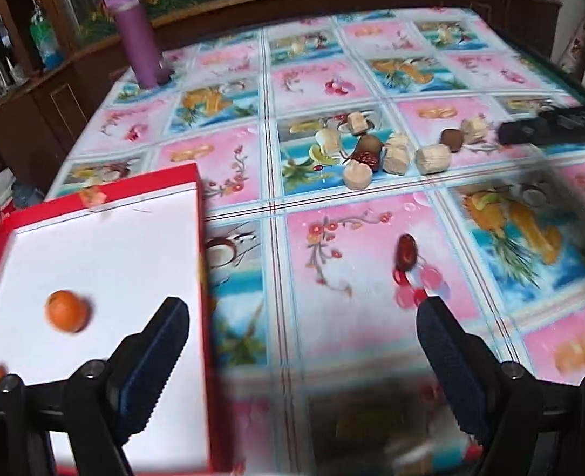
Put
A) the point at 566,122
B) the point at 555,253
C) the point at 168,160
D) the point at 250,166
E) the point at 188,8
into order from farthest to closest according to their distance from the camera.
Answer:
the point at 188,8 → the point at 168,160 → the point at 250,166 → the point at 555,253 → the point at 566,122

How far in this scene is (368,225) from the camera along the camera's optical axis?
25.6 cm

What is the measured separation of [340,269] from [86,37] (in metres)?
1.535

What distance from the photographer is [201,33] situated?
111.1cm

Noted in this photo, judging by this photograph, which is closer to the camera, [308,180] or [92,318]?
[92,318]

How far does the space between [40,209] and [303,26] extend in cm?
55.7

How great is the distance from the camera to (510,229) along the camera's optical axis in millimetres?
230

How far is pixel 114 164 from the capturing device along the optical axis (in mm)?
371

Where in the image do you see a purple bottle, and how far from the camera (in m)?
(133, 31), 0.426 m

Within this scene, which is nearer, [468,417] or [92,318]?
[468,417]

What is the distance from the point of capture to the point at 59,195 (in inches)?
13.22

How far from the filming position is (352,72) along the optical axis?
0.424 metres

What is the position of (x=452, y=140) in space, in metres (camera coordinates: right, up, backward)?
(0.156, 0.093, -0.286)

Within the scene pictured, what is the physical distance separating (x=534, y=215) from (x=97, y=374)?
311 millimetres

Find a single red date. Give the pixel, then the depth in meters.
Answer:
[405,251], 0.221 meters

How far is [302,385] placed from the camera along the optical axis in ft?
0.611

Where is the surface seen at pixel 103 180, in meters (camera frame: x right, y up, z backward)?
(-0.229, 0.065, -0.351)

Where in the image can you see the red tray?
(192, 204)

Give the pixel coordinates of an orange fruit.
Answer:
[68, 310]

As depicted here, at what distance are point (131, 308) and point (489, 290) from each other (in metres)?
0.262

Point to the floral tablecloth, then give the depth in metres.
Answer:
[510, 247], 0.219 metres

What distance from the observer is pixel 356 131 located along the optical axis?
12.58 inches
